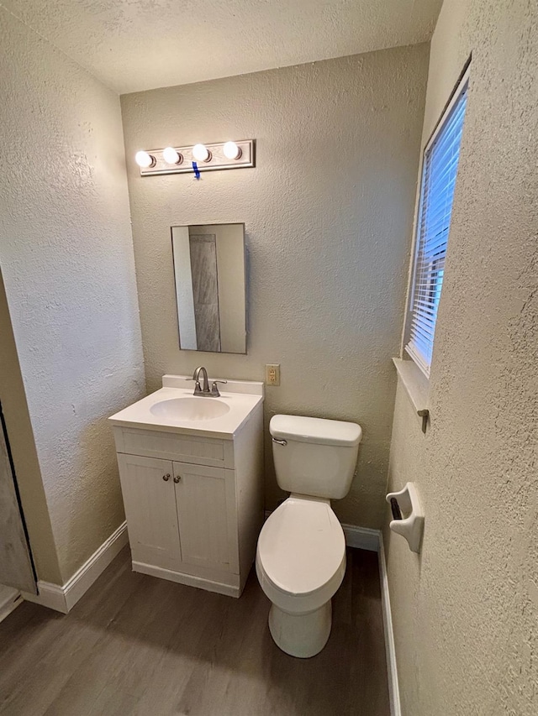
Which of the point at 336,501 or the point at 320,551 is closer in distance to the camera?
the point at 320,551

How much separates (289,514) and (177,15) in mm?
2034

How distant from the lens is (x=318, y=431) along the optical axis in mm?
1579

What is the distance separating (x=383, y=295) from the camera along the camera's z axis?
5.10 ft

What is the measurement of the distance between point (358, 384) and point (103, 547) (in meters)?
1.59

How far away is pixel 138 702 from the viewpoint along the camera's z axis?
117cm

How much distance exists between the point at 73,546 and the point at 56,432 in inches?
22.8

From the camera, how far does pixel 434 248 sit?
1218 millimetres

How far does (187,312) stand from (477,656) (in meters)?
1.67

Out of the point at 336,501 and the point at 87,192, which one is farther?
the point at 336,501

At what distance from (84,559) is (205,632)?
692mm

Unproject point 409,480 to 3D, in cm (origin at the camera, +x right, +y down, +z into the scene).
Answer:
(50, 43, 116)

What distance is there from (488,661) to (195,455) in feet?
3.81

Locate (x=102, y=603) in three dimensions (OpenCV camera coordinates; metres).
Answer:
(-0.79, 1.17, 1.55)

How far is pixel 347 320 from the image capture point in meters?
1.61

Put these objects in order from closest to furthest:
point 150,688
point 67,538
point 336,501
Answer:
1. point 150,688
2. point 67,538
3. point 336,501

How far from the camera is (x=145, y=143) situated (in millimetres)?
1685

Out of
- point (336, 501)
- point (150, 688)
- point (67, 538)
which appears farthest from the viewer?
point (336, 501)

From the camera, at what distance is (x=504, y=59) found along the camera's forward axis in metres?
0.57

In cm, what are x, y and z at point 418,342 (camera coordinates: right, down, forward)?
(64, -6, 139)

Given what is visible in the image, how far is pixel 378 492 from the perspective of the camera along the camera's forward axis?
5.82 ft

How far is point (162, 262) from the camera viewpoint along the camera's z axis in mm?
1804

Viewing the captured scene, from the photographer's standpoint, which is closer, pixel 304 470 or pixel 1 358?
pixel 1 358
